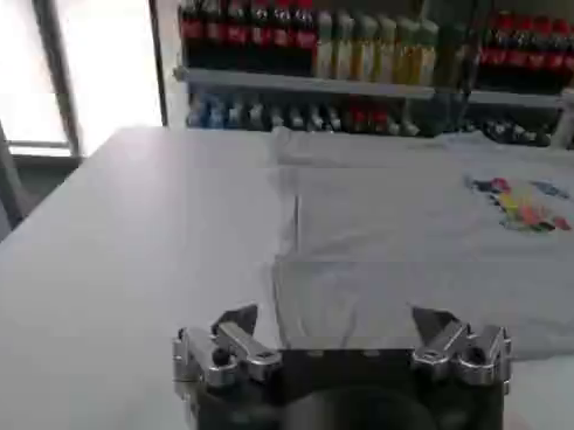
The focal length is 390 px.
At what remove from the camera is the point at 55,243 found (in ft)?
1.182

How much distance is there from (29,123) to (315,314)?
7.283 ft

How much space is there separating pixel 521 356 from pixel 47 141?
2329 millimetres

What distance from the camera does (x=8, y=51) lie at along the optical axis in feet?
6.045

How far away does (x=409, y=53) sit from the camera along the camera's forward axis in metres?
1.284

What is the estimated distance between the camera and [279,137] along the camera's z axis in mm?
614

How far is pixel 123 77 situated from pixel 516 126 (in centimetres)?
175.1

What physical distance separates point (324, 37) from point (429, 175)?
2.963 feet

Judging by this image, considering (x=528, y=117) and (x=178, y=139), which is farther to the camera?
(x=528, y=117)

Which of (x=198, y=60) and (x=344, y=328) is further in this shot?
(x=198, y=60)

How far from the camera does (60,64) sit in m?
1.835

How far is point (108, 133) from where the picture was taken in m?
2.029

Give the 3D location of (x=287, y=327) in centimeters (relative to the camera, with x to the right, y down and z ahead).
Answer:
(0.0, 8.4, 28.7)

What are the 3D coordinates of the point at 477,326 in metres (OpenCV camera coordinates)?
(0.151, 0.088, 0.293)

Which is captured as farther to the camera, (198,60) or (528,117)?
(528,117)

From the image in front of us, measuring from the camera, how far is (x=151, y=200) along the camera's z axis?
1.425 ft

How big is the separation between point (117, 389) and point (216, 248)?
153 mm

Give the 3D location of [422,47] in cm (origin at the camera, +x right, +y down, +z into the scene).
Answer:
(46.0, -56.8, 128.0)

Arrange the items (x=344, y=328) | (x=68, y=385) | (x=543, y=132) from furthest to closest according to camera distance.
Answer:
(x=543, y=132) > (x=344, y=328) > (x=68, y=385)

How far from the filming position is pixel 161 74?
119.7cm

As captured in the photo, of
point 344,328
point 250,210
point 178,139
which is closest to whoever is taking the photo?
point 344,328

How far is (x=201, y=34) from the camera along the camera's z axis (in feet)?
4.077

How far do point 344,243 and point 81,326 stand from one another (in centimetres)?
23.1
